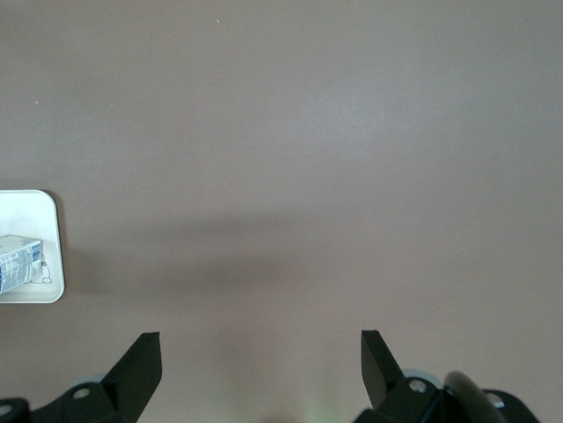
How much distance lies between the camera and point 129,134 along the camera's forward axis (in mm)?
610

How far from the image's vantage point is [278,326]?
0.65m

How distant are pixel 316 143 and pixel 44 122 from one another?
1.623ft

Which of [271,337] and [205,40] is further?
[271,337]

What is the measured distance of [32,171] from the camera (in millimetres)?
628

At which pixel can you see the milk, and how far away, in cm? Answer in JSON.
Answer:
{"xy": [20, 263], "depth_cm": 59.2}

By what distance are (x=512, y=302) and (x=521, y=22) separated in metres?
0.48

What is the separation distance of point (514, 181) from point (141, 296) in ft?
2.35

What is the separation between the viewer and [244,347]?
66.1cm

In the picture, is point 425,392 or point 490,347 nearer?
point 425,392

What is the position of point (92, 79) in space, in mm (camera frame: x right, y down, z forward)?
(-339, -236, 599)

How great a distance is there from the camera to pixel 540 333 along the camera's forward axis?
632 millimetres

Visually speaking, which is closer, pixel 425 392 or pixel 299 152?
pixel 425 392

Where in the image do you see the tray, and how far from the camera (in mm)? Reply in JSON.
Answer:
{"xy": [36, 203], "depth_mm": 630}

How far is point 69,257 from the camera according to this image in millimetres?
649

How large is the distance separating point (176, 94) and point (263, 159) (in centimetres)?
19.1

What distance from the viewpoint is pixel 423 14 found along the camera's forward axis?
1.837 feet

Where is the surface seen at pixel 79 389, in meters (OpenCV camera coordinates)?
(-0.063, 0.055, 0.104)

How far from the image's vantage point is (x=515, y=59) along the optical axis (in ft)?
1.85
